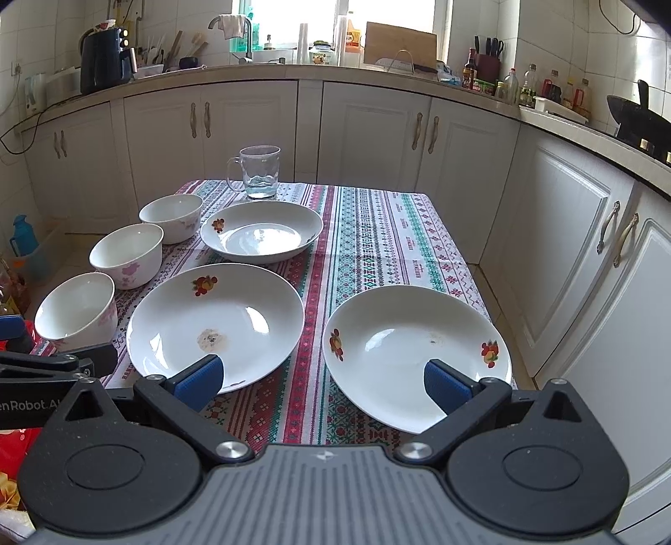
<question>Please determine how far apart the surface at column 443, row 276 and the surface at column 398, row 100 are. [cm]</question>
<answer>81.4 centimetres.</answer>
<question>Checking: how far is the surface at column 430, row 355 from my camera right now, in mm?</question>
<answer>297 millimetres.</answer>
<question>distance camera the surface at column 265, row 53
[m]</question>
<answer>1.187 metres.</answer>
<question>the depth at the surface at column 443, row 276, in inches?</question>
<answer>16.5 inches.</answer>
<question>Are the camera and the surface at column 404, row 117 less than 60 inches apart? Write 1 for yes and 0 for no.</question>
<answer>1</answer>
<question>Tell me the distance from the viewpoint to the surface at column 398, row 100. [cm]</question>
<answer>92.1 centimetres.</answer>
